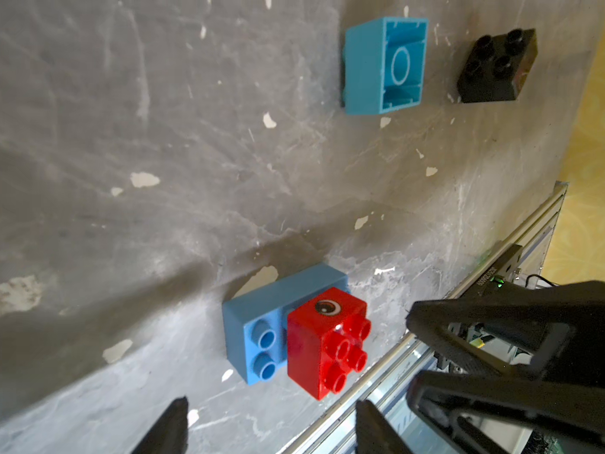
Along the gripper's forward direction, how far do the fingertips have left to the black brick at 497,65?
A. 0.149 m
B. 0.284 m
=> A. 0.149 m
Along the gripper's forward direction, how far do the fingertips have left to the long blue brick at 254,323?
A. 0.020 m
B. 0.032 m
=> B. 0.032 m
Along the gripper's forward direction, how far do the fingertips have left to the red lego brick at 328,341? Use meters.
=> 0.024 m.
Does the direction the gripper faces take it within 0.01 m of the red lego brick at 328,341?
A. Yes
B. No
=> B. No
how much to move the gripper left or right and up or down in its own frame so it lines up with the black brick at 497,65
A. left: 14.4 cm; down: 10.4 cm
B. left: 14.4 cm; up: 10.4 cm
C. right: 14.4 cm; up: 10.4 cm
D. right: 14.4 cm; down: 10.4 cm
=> C. right: 14.4 cm; up: 10.4 cm
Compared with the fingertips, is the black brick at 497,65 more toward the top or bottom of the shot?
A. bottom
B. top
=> B. top
